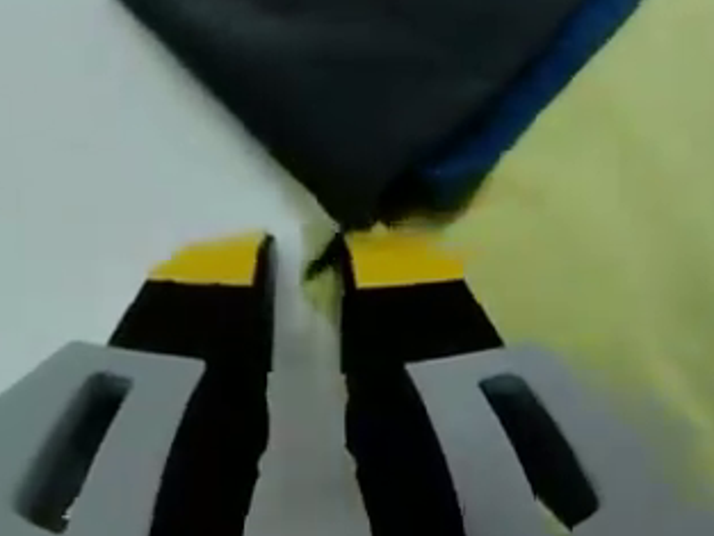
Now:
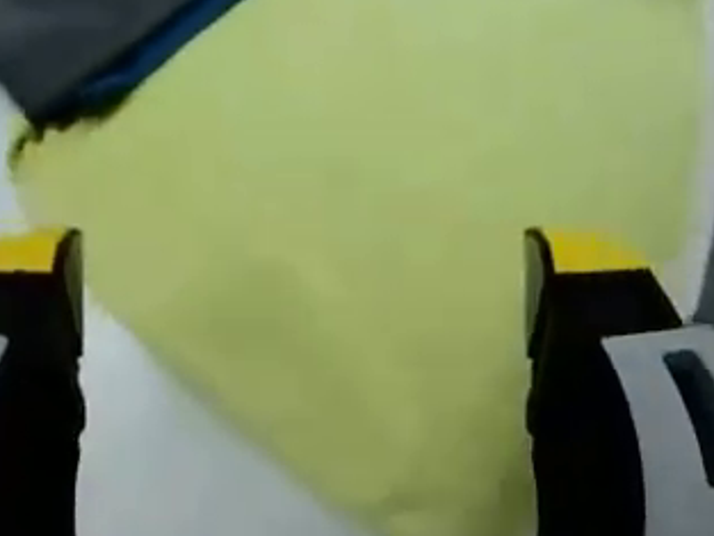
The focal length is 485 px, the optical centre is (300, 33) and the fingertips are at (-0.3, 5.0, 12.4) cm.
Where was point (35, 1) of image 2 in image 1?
[290, 4]
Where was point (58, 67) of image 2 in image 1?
[366, 118]
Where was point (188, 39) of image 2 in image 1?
[538, 111]
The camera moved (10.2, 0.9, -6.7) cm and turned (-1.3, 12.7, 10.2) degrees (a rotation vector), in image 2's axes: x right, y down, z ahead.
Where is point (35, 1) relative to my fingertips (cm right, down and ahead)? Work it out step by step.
Same point in image 1: (290, 4)
Lens distortion: too large to triangulate
Depth: about 25.0 cm
Right of the camera: about -15.3 cm
Down from the camera: about -1.9 cm
Offset = (right, down, depth) - fingertips = (-15.3, -1.9, 25.0) - (-0.3, 5.0, 12.4) = (-15.0, -6.9, 12.6) cm
Between the fingers? no
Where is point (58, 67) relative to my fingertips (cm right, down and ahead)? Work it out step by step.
Same point in image 1: (366, 118)
Lens distortion: too large to triangulate
Depth: about 21.2 cm
Right of the camera: about -11.6 cm
Down from the camera: about 1.6 cm
Offset = (right, down, depth) - fingertips = (-11.6, 1.6, 21.2) - (-0.3, 5.0, 12.4) = (-11.3, -3.4, 8.8) cm
Between the fingers? no
